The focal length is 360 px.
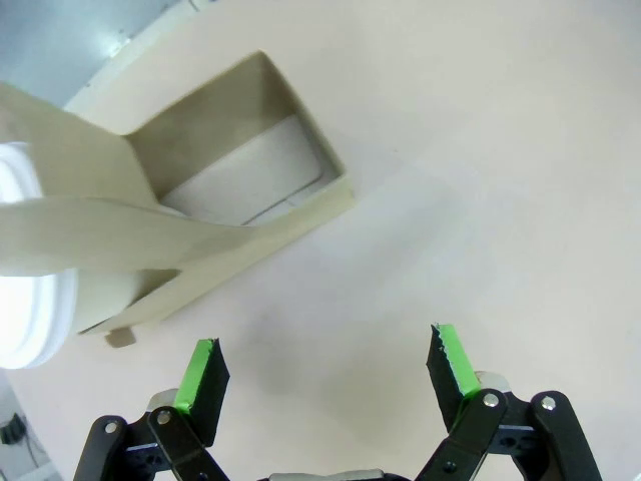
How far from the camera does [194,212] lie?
26.6cm

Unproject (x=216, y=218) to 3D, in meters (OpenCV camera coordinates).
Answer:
(-0.077, -0.020, 0.263)

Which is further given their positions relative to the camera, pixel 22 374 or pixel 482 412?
pixel 22 374

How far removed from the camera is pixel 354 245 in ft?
0.815

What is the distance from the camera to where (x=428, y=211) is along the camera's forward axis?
0.243m

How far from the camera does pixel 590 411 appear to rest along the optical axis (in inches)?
8.46

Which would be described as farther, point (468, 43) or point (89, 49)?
point (89, 49)

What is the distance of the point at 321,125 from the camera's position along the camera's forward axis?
257 mm

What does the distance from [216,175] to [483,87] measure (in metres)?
0.217

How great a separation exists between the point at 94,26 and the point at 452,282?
1.976 m

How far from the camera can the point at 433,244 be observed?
24.2 cm

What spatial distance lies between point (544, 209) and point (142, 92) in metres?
0.347

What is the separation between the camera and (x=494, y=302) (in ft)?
0.766

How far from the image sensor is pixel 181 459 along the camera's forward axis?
75 mm

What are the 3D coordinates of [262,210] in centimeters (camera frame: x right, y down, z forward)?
(-4.1, -2.5, 25.8)

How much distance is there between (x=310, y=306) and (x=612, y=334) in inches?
9.60

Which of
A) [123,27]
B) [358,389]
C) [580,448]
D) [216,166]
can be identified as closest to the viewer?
[580,448]

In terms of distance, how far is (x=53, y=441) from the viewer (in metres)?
0.272

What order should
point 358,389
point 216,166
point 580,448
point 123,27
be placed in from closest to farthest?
point 580,448
point 358,389
point 216,166
point 123,27

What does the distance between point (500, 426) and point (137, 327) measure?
26.9 cm

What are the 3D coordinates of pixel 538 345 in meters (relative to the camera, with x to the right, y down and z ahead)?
(0.160, 0.073, 0.227)

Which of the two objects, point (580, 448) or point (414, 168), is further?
point (414, 168)

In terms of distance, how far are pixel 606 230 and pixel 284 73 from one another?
0.285 meters
